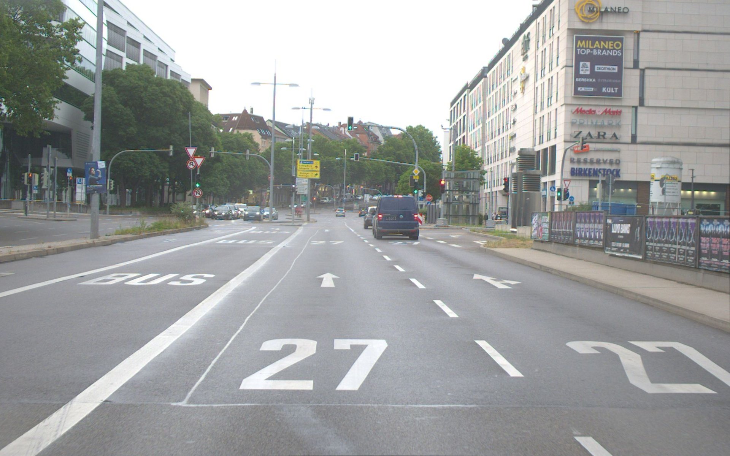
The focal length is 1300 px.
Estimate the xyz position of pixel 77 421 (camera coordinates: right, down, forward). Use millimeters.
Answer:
(-1983, 1369, 9057)

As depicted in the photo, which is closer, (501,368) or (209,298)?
(501,368)

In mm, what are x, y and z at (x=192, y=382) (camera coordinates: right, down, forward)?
(-1444, 1349, 11097)

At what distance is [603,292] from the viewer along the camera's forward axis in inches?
922

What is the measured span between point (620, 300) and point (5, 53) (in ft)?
153

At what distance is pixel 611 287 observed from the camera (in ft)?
77.9

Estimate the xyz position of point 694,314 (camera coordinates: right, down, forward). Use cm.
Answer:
(459, 125, 1803)

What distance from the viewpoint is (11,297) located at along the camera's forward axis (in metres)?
20.2

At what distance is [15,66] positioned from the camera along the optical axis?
66.9 m

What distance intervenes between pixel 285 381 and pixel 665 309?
984 cm

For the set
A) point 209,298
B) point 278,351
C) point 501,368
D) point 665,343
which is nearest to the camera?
point 501,368

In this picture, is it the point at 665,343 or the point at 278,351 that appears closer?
the point at 278,351

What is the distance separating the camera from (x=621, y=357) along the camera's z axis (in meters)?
13.3

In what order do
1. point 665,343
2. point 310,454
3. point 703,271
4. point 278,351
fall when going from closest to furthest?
point 310,454, point 278,351, point 665,343, point 703,271

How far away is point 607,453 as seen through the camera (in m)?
8.09

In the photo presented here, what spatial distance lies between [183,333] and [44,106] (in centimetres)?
6407

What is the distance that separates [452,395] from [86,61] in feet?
236

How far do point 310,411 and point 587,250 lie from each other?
25550 mm

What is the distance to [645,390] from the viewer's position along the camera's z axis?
10.9 m

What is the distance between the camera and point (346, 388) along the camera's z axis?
35.5ft

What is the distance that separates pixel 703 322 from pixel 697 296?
311 centimetres

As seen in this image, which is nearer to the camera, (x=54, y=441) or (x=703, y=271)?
(x=54, y=441)

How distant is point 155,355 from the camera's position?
12912 mm
